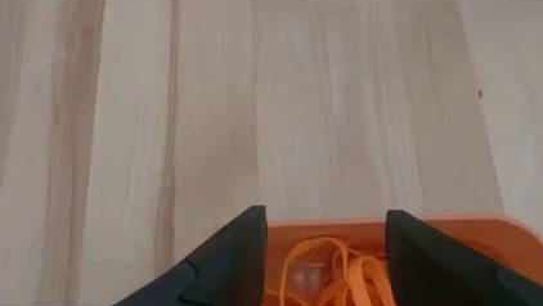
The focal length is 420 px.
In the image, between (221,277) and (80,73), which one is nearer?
(221,277)

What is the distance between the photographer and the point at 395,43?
266 mm

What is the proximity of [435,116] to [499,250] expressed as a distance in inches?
3.69

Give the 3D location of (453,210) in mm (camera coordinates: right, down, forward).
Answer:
(104, 33, 233)

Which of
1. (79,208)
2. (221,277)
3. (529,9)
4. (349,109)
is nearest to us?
(221,277)

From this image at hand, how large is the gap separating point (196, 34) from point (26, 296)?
17.3cm

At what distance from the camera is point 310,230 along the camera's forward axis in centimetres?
18.2

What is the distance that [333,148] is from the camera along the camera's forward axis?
0.796 feet

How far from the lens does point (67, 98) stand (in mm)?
249

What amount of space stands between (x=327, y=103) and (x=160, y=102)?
10.0cm

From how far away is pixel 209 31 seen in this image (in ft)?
0.871

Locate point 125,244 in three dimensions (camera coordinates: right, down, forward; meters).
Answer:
(-0.077, 0.049, 0.223)

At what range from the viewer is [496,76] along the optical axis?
10.26 inches

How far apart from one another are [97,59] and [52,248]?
4.44 inches

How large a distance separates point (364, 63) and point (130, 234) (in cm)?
17.1

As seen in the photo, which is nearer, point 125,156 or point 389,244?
point 389,244

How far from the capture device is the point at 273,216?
9.04 inches

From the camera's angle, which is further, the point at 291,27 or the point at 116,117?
the point at 291,27

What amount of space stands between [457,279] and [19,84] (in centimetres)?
26.3

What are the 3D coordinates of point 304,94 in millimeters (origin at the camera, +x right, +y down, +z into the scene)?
(20, -36, 253)

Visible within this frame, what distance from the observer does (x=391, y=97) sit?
25.4 cm

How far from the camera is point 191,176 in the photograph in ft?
0.773

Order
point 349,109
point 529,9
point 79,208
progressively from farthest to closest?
1. point 529,9
2. point 349,109
3. point 79,208
